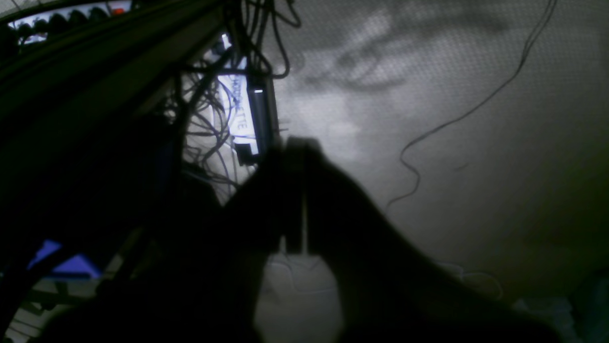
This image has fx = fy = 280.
**Question:** What's the distance from my viewpoint to the surface at column 265, row 11? Measure in m.
**Answer:** Approx. 0.556 m

**Question:** What's the distance from my viewpoint to the surface at column 503, row 39? Measure in m.
**Answer:** Approx. 0.568 m

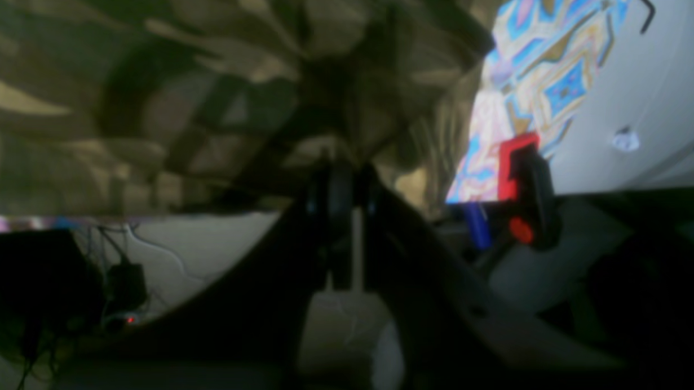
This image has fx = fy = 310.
**Question:** What's the distance from my viewpoint to the surface at column 117, row 34? Measure in m.
**Answer:** Approx. 0.118 m

**Question:** What's the distance from my viewpoint to the surface at column 466, row 151? Measure in m.
**Answer:** Approx. 0.215 m

